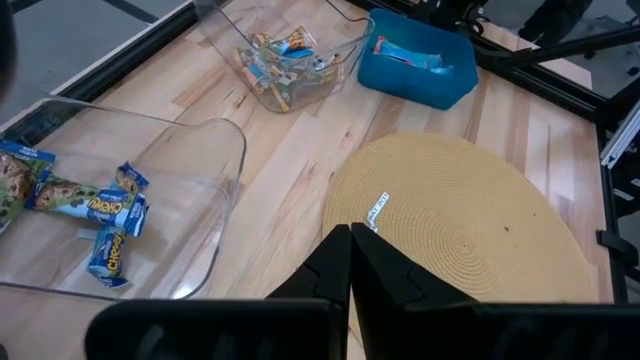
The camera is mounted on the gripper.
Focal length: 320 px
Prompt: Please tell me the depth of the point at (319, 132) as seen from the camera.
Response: 46.1 cm.

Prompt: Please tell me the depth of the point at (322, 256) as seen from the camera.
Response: 7.9 cm.

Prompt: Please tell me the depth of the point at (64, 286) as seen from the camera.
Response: 29.8 cm.

